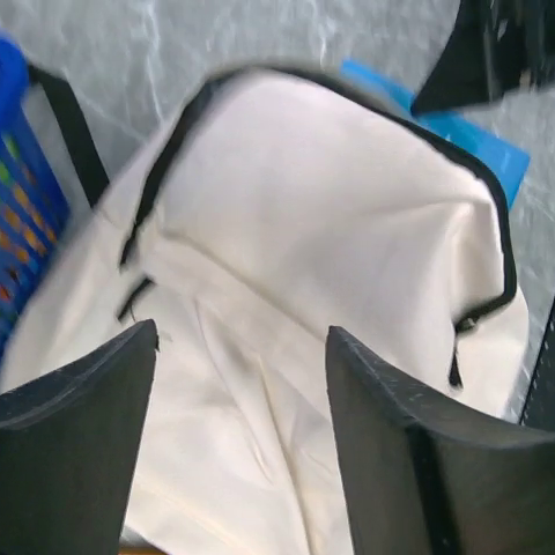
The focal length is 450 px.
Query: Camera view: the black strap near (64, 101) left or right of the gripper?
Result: left
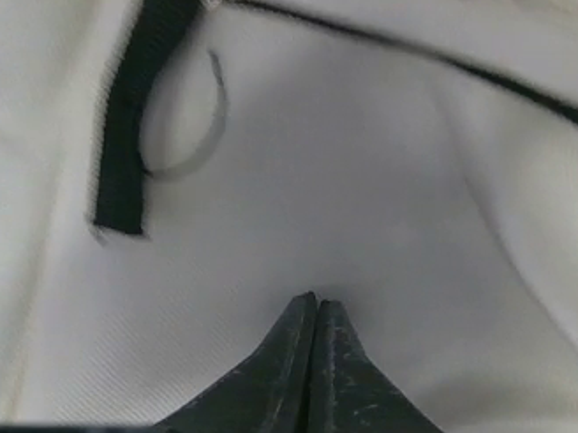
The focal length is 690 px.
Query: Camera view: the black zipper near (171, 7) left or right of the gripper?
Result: left
